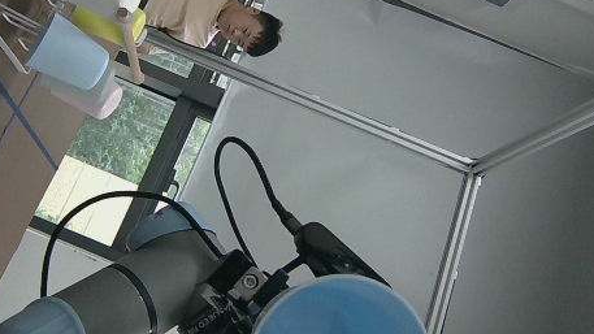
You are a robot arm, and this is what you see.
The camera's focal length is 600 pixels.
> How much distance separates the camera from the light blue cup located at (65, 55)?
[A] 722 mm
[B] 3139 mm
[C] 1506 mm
A
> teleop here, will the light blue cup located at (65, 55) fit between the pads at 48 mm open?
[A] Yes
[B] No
B
